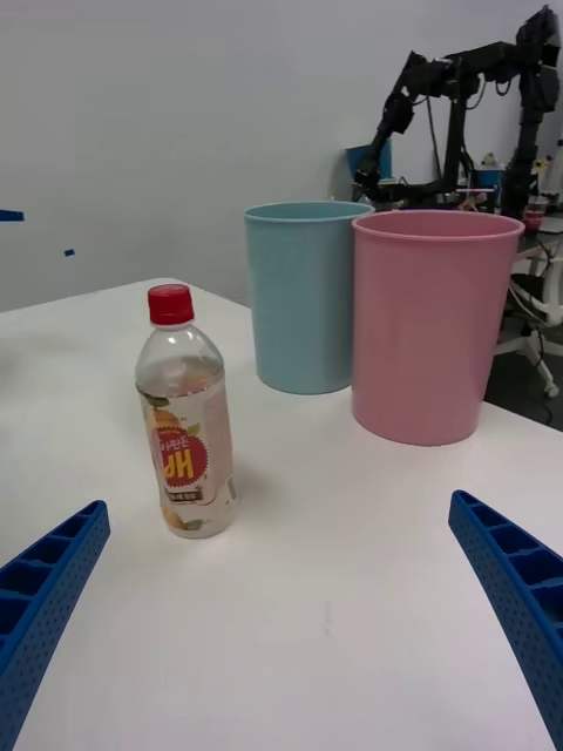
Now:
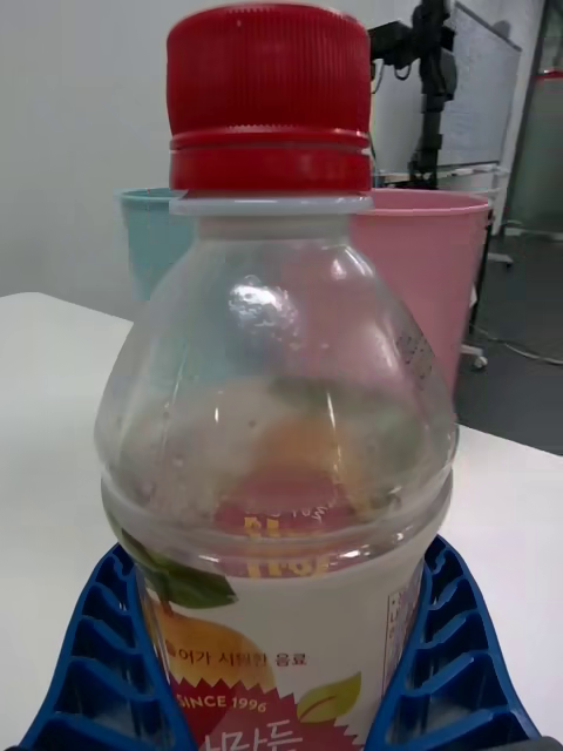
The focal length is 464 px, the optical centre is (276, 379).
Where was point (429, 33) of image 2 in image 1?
[531, 50]
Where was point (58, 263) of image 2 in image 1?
[185, 251]
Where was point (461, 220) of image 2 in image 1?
[486, 245]
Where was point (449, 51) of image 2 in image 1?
[551, 66]
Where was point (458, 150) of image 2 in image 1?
out of view
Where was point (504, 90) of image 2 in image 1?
out of view
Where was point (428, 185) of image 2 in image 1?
[521, 194]
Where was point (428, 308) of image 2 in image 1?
[459, 308]
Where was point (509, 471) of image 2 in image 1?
[532, 446]
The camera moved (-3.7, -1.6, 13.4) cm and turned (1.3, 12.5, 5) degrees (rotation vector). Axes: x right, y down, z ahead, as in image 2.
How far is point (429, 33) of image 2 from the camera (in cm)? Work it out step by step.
In image 1: (531, 50)
Lens distortion: too large to triangulate
Depth by eye ≈ 72.5 cm
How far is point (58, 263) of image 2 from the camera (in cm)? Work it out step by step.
In image 1: (185, 251)
Lens distortion: small
Without the rotation = (185, 251) rotated by (-1.3, -12.5, -5) degrees = (63, 267)
Shift in x = 63 − 58 = 5 px, too small to triangulate
Depth by eye ≈ 149.1 cm
